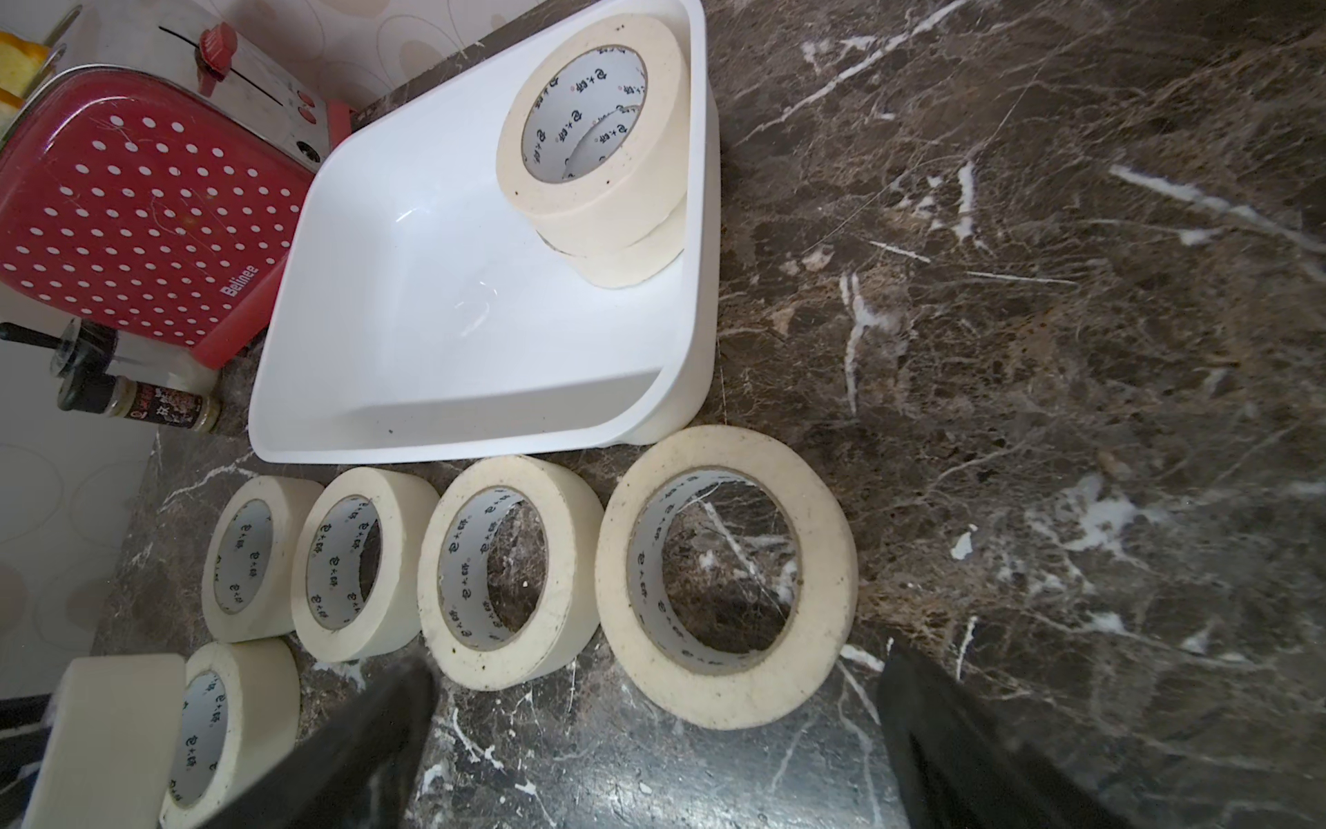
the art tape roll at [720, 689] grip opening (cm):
11.5
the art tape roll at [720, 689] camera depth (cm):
18.6
